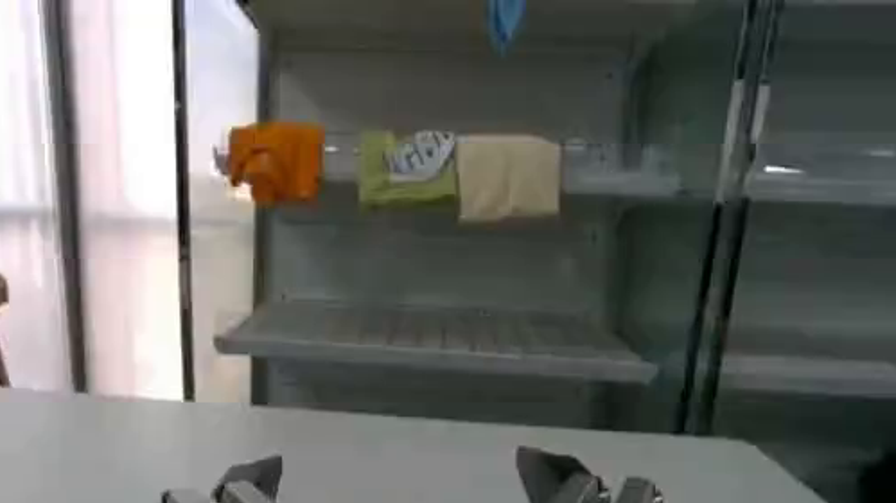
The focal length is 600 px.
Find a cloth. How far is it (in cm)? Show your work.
Position in the image: (509, 164)
Endpoints: (458, 178), (559, 178)
Size in the image = 559 - 458 = 101 px
Actual size ≈ 18.9 cm
Depth = focal length × actual size / size in the image = 600 × 18.9 / 101 = 112.3 cm
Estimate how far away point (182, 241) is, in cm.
109.7
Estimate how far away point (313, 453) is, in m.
0.579
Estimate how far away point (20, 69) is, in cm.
179.5
